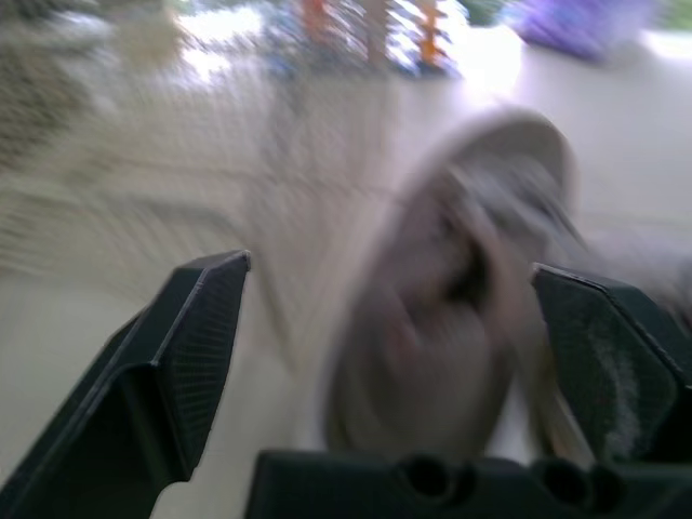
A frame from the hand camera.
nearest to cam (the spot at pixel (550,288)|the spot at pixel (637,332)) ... The spot at pixel (637,332).
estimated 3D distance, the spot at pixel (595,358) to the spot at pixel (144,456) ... 7.8 centimetres.
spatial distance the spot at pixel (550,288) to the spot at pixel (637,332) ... 2.7 centimetres.
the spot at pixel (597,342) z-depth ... 7.6 centimetres.
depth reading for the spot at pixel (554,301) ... 9.1 centimetres.
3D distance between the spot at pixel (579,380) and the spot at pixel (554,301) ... 1.7 centimetres.
